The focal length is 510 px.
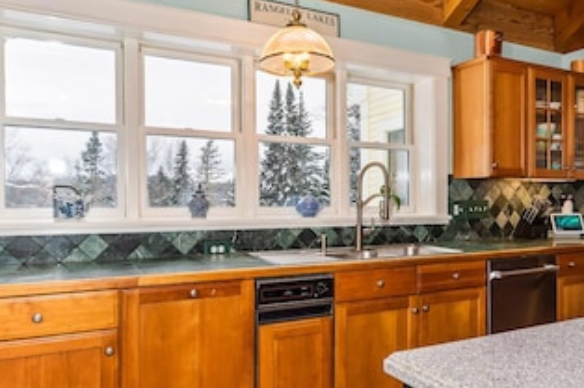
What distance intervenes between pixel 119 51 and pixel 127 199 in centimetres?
80

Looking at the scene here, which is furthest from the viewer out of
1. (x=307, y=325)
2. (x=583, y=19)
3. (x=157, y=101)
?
(x=583, y=19)

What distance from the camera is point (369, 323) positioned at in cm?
255

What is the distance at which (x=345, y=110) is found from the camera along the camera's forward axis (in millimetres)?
3258

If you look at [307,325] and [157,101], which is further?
[157,101]

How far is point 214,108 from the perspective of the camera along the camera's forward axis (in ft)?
9.90

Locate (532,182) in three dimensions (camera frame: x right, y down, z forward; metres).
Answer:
(1.95, -0.09, 3.91)

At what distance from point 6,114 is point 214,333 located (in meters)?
1.49

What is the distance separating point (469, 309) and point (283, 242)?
3.74ft

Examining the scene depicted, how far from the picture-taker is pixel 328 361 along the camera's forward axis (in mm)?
2454

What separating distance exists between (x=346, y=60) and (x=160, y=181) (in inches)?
53.3

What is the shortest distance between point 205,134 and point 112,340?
1273 millimetres

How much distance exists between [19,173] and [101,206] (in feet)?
1.32

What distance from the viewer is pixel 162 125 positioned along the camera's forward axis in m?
2.88

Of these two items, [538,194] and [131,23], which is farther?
[538,194]

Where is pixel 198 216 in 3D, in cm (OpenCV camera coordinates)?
(-50, 12, 286)

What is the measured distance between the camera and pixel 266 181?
3.13 metres

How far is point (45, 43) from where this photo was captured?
2.70 meters

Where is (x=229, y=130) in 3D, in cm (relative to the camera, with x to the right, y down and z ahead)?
(-35, -37, 302)

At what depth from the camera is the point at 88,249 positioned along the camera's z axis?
2616 millimetres

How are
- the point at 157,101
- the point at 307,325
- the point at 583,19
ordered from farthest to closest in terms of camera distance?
the point at 583,19, the point at 157,101, the point at 307,325

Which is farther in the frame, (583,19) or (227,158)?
(583,19)

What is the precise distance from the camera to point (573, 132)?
3.65 meters
